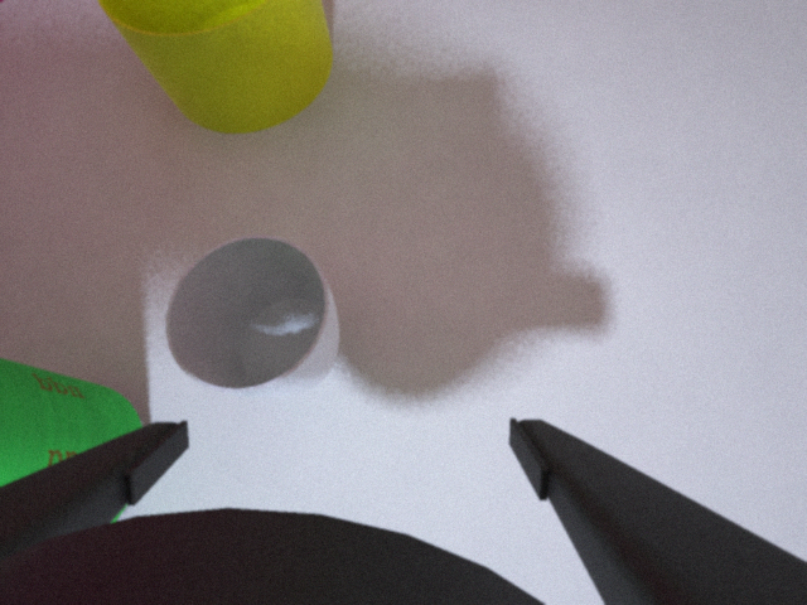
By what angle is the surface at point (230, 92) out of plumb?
Around 1 degree.
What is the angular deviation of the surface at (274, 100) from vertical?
Around 2 degrees.
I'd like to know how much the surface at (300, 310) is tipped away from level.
Around 0 degrees.
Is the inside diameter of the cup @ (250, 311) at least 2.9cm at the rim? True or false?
True.
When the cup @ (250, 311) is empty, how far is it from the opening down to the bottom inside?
Around 4.4cm.
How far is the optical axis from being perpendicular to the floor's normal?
Around 69 degrees.
